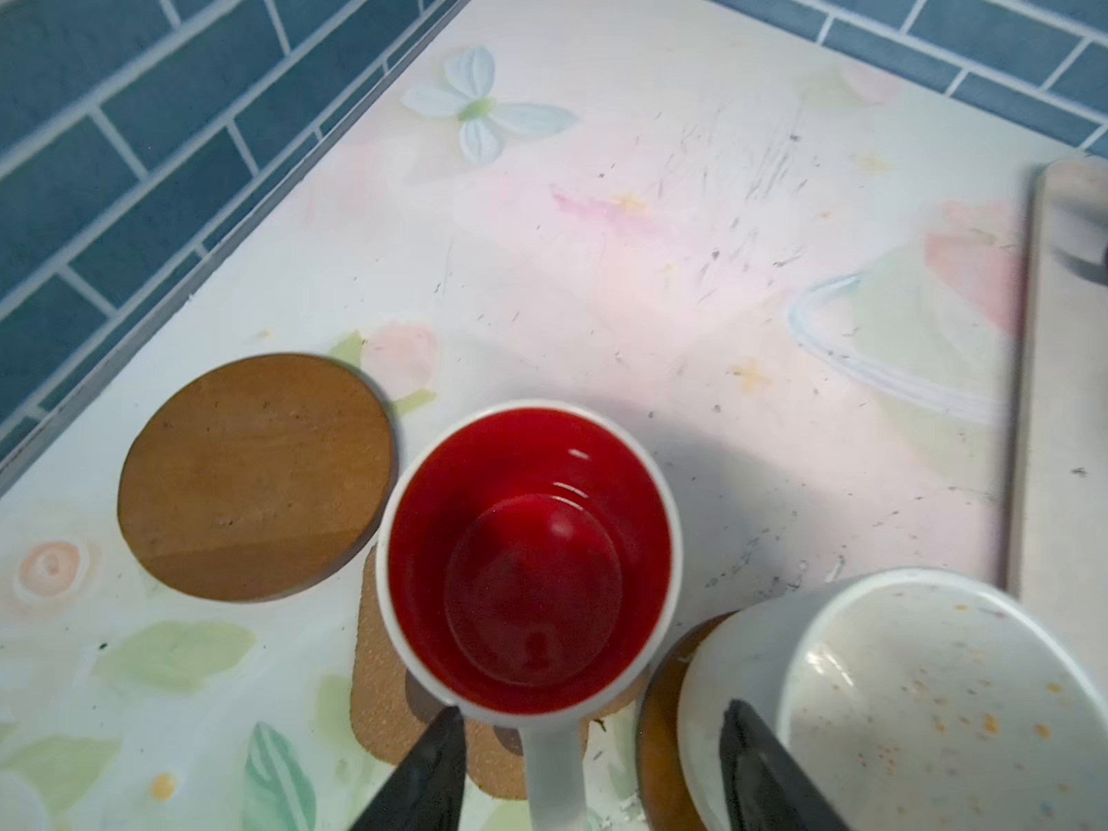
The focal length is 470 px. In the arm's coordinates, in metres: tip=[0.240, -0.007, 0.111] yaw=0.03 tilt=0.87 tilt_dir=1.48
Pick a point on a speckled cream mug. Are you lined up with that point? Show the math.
Speckled cream mug: pixel (924, 699)
Where the gripper would land if lowered vertically: (547, 693)
Gap right in the image ~ 0.127 m
Gap up in the image ~ -0.002 m
Image right, in the arm's axes = (cos(yaw), sin(yaw)) = (cos(0.03), sin(0.03)) = (1.000, 0.030)
Image up, in the arm's axes = (-sin(yaw), cos(yaw)) = (-0.030, 1.000)
Move = gap right * image right + gap up * image up = 0.127 * (1.000, 0.030) + (-0.002) * (-0.030, 1.000) = (0.127, 0.002) m
Target = tip + move = (0.240, -0.007) + (0.127, 0.002) = (0.367, -0.005) m
Distance to move = sqrt(0.127**2 + 0.002**2) = 0.127 m
Lined up (within 0.02 m)? 0.127 >= 0.02, so no
